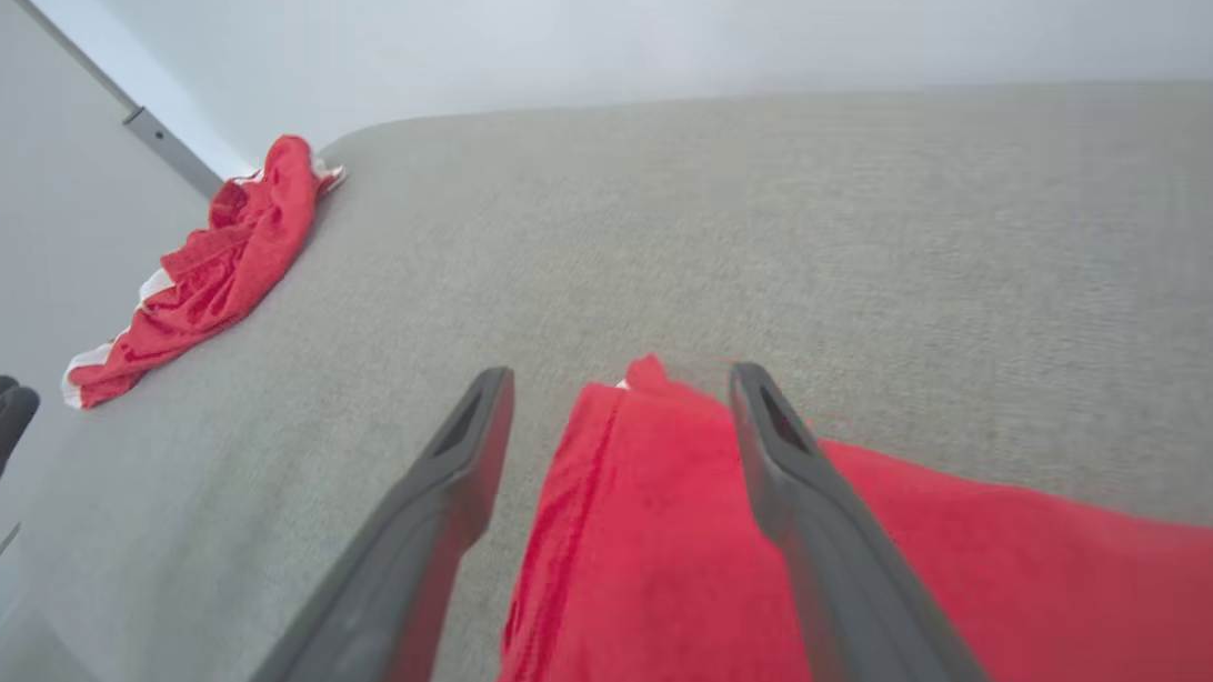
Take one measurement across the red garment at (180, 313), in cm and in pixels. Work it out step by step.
Actual size ≈ 26.0 cm
Endpoints: (106, 399), (314, 159)
Size in pixels = √((314 - 106)² + (399 - 159)²) = 318 px
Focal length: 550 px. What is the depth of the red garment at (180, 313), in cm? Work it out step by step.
Depth = focal length · actual size / size in pixels = 550 · 26.0 / 318 = 45.0 cm
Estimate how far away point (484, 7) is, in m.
0.573
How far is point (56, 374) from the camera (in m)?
0.862
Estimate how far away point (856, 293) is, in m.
0.247
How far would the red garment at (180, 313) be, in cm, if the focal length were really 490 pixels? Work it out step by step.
Depth = focal length · actual size / size in pixels = 490 · 26.0 / 318 = 40.1 cm
